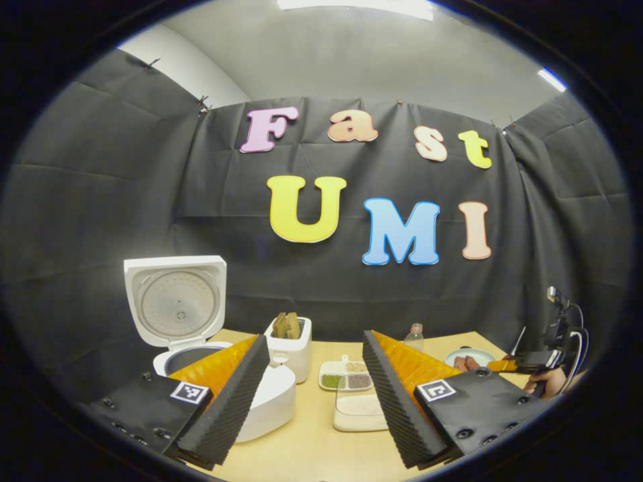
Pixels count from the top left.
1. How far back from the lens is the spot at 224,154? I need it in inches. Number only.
39.4
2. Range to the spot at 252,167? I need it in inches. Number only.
39.4
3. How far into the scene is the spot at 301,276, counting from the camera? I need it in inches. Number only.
38.3
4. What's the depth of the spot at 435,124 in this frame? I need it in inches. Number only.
36.3
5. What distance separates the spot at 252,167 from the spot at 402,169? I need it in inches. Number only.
29.9
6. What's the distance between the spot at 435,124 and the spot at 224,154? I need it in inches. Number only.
47.4
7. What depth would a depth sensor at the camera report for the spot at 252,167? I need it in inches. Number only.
39.4
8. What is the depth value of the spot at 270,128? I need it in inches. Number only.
40.1
